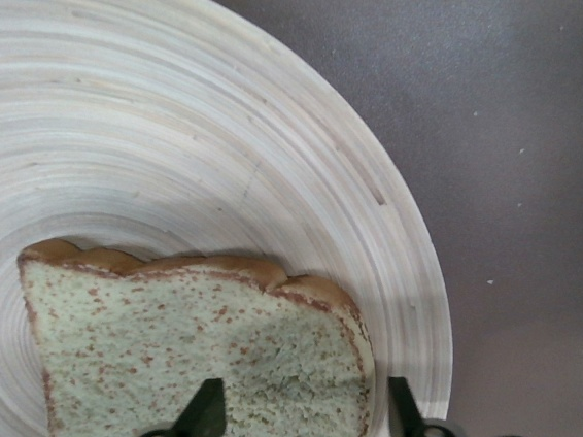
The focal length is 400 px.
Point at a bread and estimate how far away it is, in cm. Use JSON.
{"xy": [197, 351], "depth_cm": 16.2}
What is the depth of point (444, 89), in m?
0.17
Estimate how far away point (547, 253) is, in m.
0.19
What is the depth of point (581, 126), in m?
0.18
